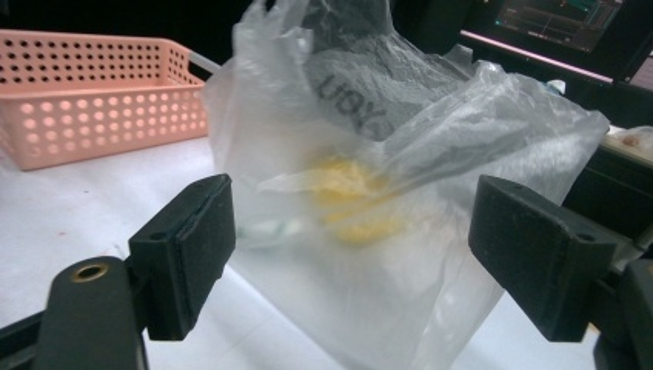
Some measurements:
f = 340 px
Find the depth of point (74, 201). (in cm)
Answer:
About 32.0 cm from the camera.
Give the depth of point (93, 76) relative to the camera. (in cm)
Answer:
That's 51.7 cm.
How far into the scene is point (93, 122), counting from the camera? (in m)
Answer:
Estimated at 0.358 m.
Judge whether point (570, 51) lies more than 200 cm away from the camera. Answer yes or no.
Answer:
no
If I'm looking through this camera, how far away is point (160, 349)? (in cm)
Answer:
Its depth is about 22.7 cm.
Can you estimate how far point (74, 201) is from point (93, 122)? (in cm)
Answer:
Looks like 9.2 cm.
